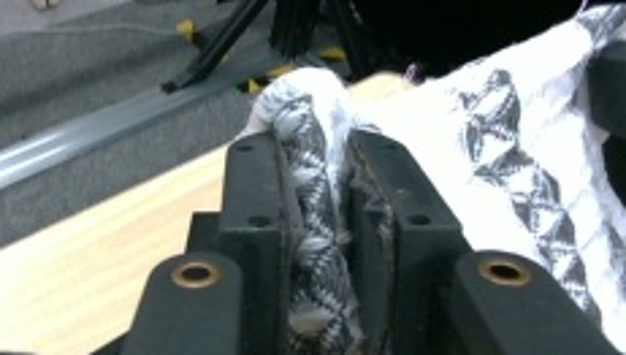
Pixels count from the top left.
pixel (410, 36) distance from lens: 1.29 m.
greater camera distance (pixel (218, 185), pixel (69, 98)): Pixel (69, 98).
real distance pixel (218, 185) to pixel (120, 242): 0.08 m.
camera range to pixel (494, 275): 0.07 m.
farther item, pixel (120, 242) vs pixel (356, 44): Pixel (356, 44).
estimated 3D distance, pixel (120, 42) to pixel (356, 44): 0.61 m.
